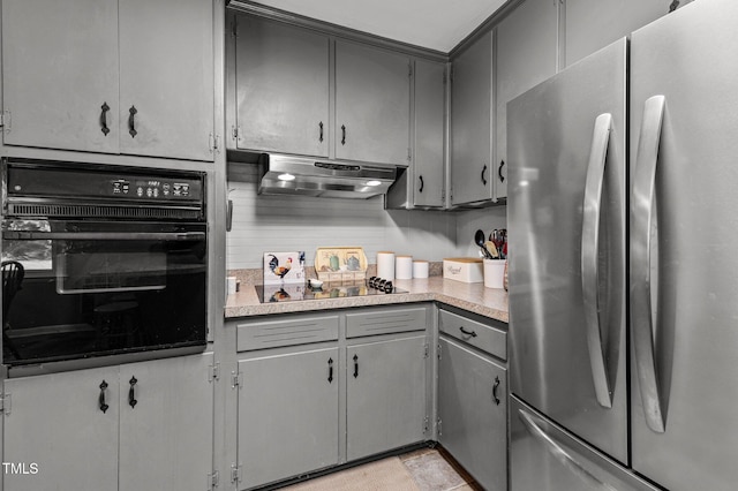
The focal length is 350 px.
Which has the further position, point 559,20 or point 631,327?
point 559,20

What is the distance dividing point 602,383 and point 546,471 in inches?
18.4

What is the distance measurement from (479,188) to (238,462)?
2043 millimetres

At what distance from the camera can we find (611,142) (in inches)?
37.6

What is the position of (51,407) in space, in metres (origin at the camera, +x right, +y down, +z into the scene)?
(-1.26, 0.64, 1.38)

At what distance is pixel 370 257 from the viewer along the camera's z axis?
2.71 metres

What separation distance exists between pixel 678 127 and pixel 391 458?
206 centimetres

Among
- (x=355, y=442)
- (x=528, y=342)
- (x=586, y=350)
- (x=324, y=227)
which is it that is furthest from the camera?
(x=324, y=227)

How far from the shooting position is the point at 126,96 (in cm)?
147

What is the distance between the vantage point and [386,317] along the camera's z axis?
1979 mm

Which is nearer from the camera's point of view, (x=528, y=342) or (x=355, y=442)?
(x=528, y=342)

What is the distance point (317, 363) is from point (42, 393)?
1114mm

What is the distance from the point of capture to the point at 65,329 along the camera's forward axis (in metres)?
1.39

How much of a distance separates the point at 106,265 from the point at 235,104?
1.08 meters

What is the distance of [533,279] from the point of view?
1.23 metres

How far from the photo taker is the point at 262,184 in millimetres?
2217

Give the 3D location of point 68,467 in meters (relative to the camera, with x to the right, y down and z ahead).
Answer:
(-1.20, 0.89, 1.40)

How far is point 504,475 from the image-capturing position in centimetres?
156

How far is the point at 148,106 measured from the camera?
59.3 inches

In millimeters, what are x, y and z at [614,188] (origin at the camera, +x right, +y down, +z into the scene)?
(668, -156, 953)

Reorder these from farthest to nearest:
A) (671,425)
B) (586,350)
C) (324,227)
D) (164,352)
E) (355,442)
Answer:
(324,227), (355,442), (164,352), (586,350), (671,425)

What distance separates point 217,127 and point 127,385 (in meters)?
1.20
